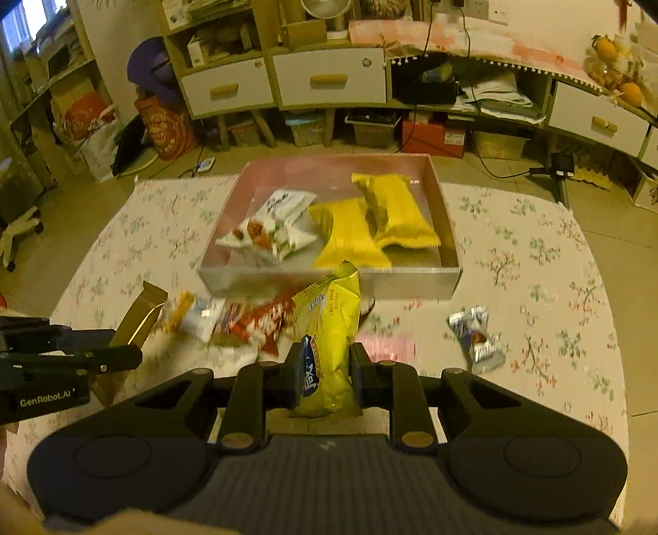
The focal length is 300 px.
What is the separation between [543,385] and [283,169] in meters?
0.407

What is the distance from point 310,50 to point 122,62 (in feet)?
3.904

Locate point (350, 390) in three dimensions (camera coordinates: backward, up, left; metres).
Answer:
(-0.120, -0.045, -0.010)

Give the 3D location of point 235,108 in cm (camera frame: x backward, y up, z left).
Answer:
(-98.9, 64.5, 34.2)

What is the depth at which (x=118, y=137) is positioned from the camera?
4.015ft

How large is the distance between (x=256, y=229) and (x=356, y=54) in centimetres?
79.9

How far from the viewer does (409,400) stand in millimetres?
72

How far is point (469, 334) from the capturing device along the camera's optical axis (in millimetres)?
243

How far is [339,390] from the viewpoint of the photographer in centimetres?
12.0

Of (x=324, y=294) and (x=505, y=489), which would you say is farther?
(x=324, y=294)

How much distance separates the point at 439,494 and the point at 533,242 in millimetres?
372

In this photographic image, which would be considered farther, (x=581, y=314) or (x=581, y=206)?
(x=581, y=206)

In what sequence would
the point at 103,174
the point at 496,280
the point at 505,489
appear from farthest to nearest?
the point at 103,174
the point at 496,280
the point at 505,489

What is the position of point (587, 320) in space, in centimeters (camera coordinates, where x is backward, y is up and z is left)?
(-24.0, -4.4, -28.5)

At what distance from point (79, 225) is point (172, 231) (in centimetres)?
121.0

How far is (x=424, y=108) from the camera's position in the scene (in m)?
0.851

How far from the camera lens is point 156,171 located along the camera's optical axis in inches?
48.24

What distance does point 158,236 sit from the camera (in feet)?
1.344

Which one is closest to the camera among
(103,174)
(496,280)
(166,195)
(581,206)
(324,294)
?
(324,294)

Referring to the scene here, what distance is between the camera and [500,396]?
0.070 m

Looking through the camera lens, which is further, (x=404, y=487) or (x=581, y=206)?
(x=581, y=206)

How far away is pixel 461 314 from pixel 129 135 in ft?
5.240

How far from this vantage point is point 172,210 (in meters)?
0.443
